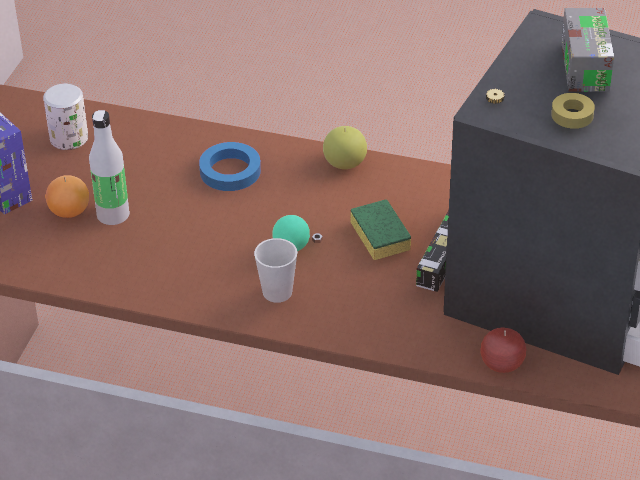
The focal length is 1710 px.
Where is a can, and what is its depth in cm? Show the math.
Position in the image: (66, 116)
Edge pixels: (61, 84), (70, 149)
Apparent span = √((70 − 61)² + (149 − 84)²) = 66 px
Physical span ≈ 12.6 cm
Distance from the camera = focal length × physical span / apparent span = 1710 × 12.6 / 66 = 326.5 cm
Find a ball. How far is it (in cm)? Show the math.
Position in the image: (292, 230)
Edge pixels: (277, 222), (308, 239)
Apparent span = √((308 − 277)² + (239 − 222)²) = 35 px
Physical span ≈ 6.4 cm
Distance from the camera = focal length × physical span / apparent span = 1710 × 6.4 / 35 = 312.7 cm
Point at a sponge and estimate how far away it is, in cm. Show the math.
Position in the image: (380, 229)
Edge pixels: (362, 240), (398, 218)
Apparent span = √((398 − 362)² + (240 − 218)²) = 42 px
Physical span ≈ 7.9 cm
Distance from the camera = focal length × physical span / apparent span = 1710 × 7.9 / 42 = 321.6 cm
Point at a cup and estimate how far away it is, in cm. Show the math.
Position in the image: (276, 268)
Edge pixels: (273, 239), (285, 300)
Apparent span = √((285 − 273)² + (300 − 239)²) = 62 px
Physical span ≈ 10.8 cm
Distance from the camera = focal length × physical span / apparent span = 1710 × 10.8 / 62 = 297.9 cm
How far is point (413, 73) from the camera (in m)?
4.61
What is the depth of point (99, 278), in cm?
302.1
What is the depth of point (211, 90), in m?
4.57
